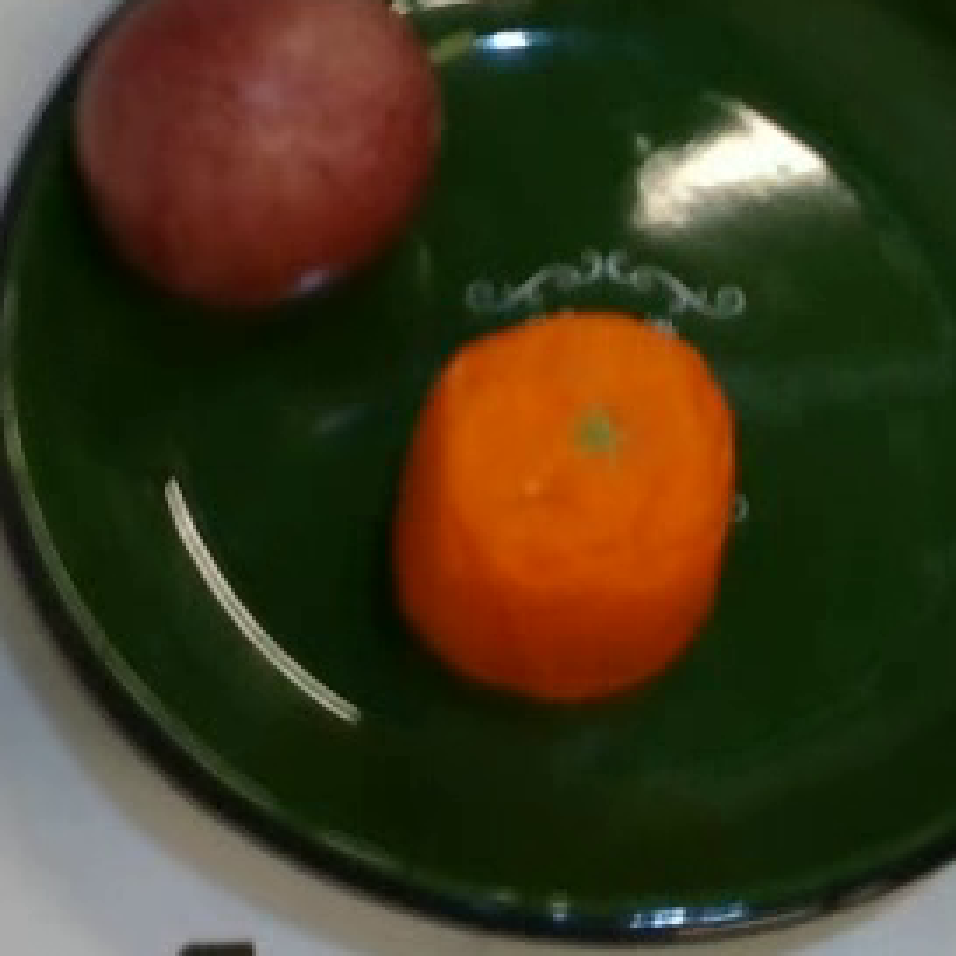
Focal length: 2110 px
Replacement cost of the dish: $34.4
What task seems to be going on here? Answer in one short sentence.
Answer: The robot seems to be picking up or placing food items on a plate.
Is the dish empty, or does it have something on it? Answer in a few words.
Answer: It has something on it.
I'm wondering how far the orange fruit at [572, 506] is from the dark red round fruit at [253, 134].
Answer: about 3 inches
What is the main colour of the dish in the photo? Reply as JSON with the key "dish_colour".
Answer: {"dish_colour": "green"}
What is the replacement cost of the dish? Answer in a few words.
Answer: $34.4
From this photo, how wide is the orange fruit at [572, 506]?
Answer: about 2 inches
